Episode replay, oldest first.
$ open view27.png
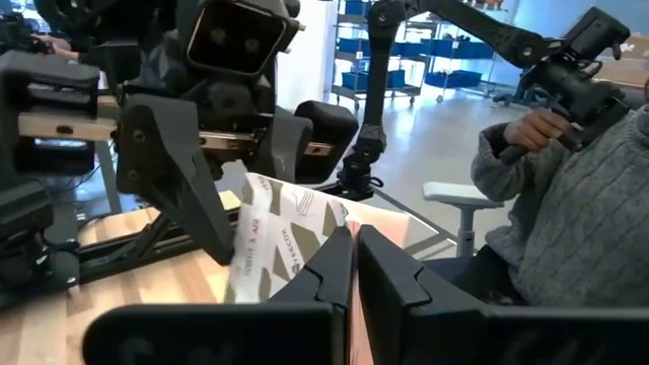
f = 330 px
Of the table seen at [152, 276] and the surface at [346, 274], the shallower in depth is the surface at [346, 274].
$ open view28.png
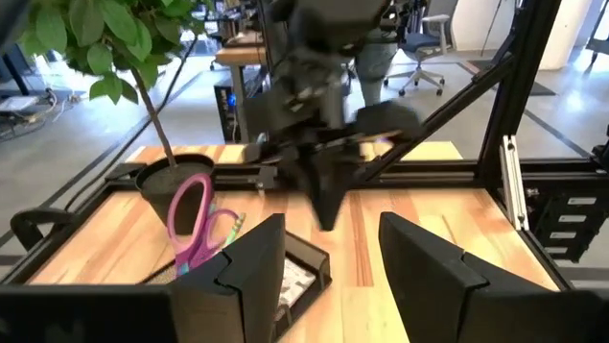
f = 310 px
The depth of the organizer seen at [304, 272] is 41cm.
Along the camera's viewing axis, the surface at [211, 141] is 263cm out.
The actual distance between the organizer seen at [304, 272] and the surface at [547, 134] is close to 291cm.
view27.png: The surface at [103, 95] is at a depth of 16cm.
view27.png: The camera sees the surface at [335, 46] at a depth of 442cm.
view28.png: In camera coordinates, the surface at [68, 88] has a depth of 387cm.
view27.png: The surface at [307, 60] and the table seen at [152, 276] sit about 425cm from each other.
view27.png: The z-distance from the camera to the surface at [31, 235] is 43cm.
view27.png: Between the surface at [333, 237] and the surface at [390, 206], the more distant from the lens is the surface at [390, 206].
